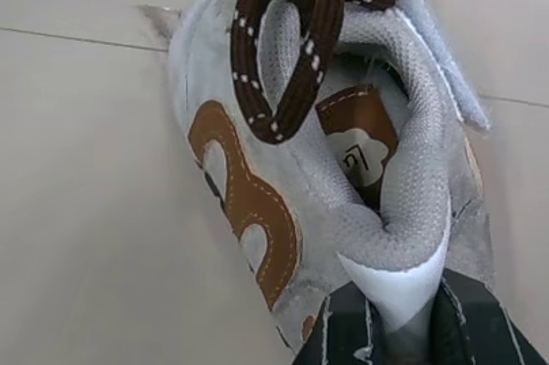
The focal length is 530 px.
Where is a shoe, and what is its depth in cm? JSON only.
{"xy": [320, 170], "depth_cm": 10.8}
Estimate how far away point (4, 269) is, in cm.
14.6
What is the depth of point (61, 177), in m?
0.165
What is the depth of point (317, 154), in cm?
10.9
